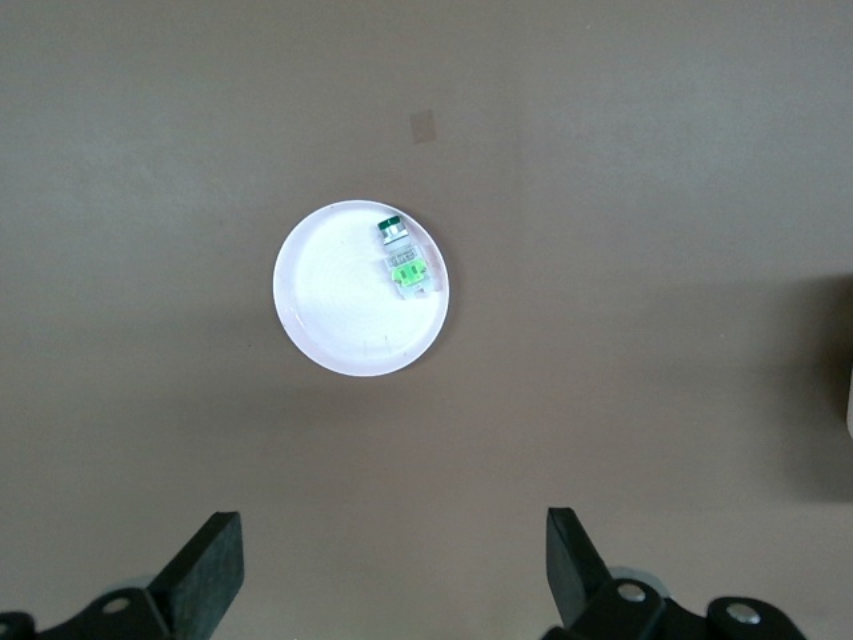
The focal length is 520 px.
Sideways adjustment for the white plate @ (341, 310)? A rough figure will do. 9 cm to the left
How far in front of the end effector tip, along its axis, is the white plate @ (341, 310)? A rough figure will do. 40 cm
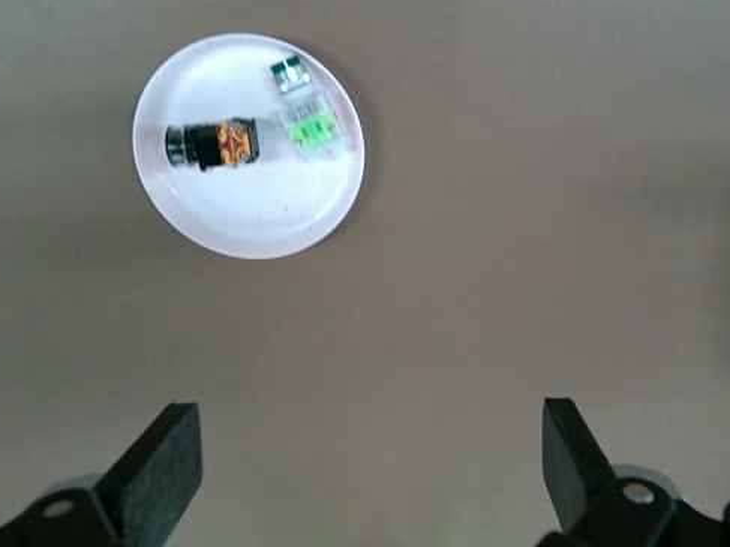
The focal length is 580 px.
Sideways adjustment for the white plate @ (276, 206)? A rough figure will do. 11 cm to the left
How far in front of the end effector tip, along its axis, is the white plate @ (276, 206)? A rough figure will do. 34 cm
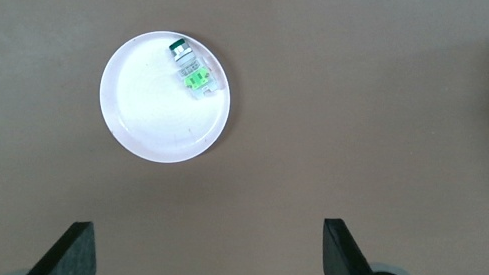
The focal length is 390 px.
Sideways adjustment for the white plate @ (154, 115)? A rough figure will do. 11 cm to the left
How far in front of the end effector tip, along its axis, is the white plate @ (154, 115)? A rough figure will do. 39 cm
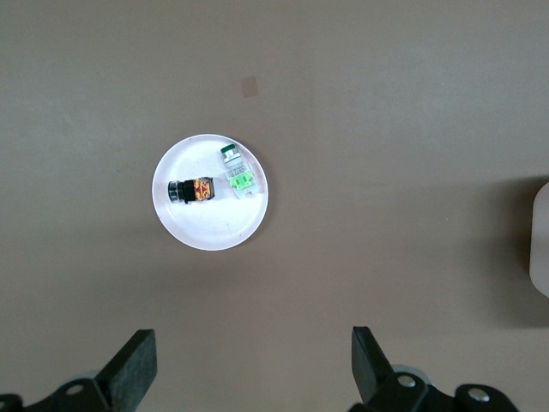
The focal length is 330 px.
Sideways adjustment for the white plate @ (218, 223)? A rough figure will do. 9 cm to the left
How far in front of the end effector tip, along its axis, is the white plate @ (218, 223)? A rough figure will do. 39 cm
